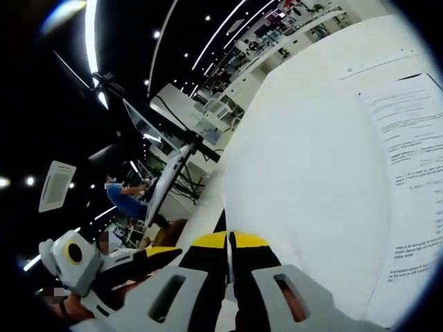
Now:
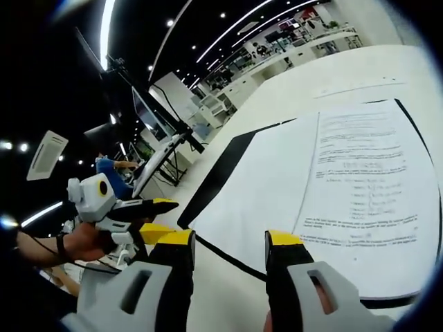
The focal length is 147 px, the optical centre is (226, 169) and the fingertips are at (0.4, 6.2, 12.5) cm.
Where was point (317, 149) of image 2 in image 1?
[382, 143]
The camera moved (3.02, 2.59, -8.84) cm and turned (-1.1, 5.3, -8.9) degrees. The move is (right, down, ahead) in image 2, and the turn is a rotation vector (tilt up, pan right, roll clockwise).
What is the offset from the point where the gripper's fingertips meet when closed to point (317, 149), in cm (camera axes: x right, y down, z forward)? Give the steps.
Match in image 1: (382, 143)
Lens distortion: too large to triangulate
Depth ~ 19.2 cm
Right of the camera ~ 13.8 cm
Down from the camera ~ -3.0 cm
From the fingertips = (right, down, depth) - fingertips = (13.8, -3.0, 19.2) - (0.4, 6.2, 12.5) = (13.4, -9.2, 6.7) cm
Between the fingers? no
